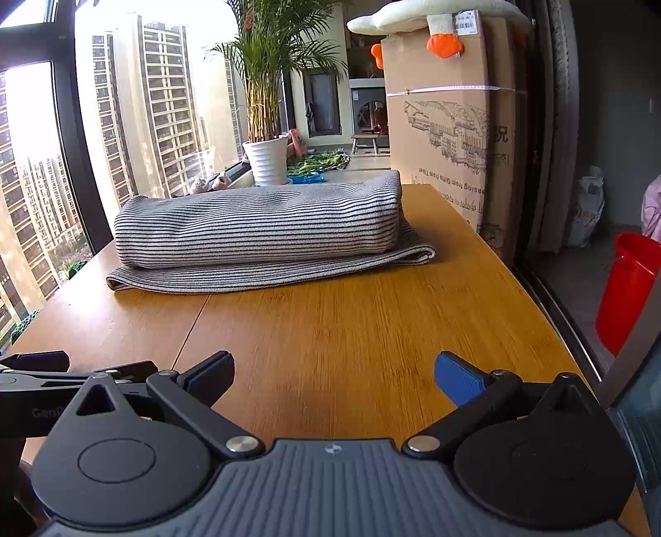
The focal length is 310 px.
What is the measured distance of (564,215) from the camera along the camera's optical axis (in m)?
1.059

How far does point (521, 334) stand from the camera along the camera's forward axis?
0.183 metres

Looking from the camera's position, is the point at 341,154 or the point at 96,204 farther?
the point at 341,154

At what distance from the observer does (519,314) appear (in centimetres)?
20.0

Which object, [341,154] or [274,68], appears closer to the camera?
[274,68]

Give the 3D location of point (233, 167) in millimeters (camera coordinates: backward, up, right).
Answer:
(-2129, 857, -750)

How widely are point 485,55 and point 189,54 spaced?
297.6 centimetres

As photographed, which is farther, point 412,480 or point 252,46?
point 252,46

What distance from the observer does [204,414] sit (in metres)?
0.066

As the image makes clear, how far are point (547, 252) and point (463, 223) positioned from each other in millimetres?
1160

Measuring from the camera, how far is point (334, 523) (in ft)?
0.118

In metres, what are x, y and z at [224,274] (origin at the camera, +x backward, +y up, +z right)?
(-0.271, 0.006, -0.099)

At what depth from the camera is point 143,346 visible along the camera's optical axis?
0.204 metres

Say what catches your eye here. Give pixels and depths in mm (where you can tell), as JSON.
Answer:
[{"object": "table", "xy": [372, 331], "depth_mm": 204}, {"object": "striped garment", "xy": [265, 231], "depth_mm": 252}, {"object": "potted palm", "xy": [267, 161], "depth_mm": 1968}, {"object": "red bucket", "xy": [628, 289]}]

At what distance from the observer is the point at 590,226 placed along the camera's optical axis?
3.648ft

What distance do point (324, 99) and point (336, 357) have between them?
407.2 cm

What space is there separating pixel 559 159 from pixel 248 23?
2.209m

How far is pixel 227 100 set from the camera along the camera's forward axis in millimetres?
2505
